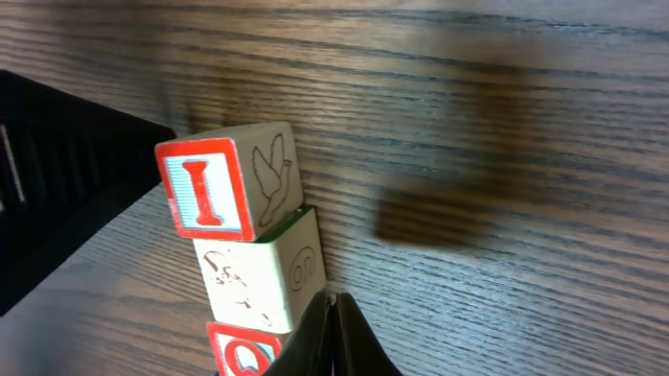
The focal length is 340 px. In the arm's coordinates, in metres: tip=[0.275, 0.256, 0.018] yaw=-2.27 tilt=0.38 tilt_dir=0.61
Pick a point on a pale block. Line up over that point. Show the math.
Pale block: at (261, 277)
Going straight down, the gripper lands at: (359, 262)
Gap right in the picture ≈ -0.021 m
Gap up in the picture ≈ 0.007 m, after correcting for the viewing angle (in raw pixels, the point is below the landing spot)
Picture right, in the arm's axes = (cos(yaw), sin(yaw)) = (cos(-2.27), sin(-2.27)) = (-0.644, -0.765)
Picture up, in the arm's axes = (-sin(yaw), cos(yaw)) = (0.765, -0.644)
Move = gap right · picture right + gap up · picture up = -0.021 · (-0.644, -0.765) + 0.007 · (0.765, -0.644) = (0.019, 0.012) m
New position = tip + move = (0.275, 0.256) + (0.019, 0.012) = (0.294, 0.268) m
Distance to move = √(0.019² + 0.012²) = 0.022 m
Lined up before the move (within 0.02 m)? 0.022 ≥ 0.02, so no
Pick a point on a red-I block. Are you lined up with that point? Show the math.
Red-I block: at (231, 183)
Going straight down, the gripper lands at: (359, 262)
Gap right in the picture ≈ -0.028 m
Gap up in the picture ≈ 0.035 m
Picture right, in the arm's axes = (cos(yaw), sin(yaw)) = (cos(-2.27), sin(-2.27)) = (-0.644, -0.765)
Picture up, in the arm's axes = (-sin(yaw), cos(yaw)) = (0.765, -0.644)
Move = gap right · picture right + gap up · picture up = -0.028 · (-0.644, -0.765) + 0.035 · (0.765, -0.644) = (0.045, -0.001) m
New position = tip + move = (0.275, 0.256) + (0.045, -0.001) = (0.320, 0.255) m
Distance to move = √(0.045² + (-0.001)²) = 0.045 m
Lined up (within 0.02 m)? 0.045 ≥ 0.02, so no
